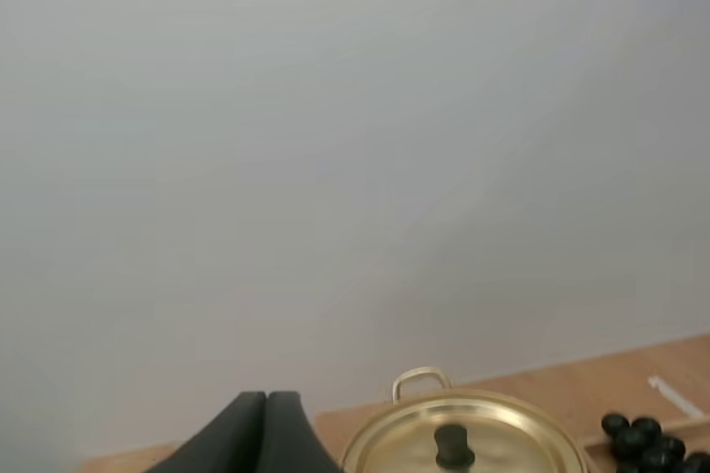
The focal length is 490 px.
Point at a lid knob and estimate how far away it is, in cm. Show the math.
Location: (456, 456)
Edge pixels: (453, 424), (456, 469)
Size in pixels = sqrt((456 - 453)**2 + (469 - 424)**2) = 45 px
Real size ~ 3.2 cm
Depth = focal length * real size / size in pixels = 490 * 3.2 / 45 = 34.8 cm
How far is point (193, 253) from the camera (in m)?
0.49
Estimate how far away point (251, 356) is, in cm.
54.2
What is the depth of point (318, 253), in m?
0.50
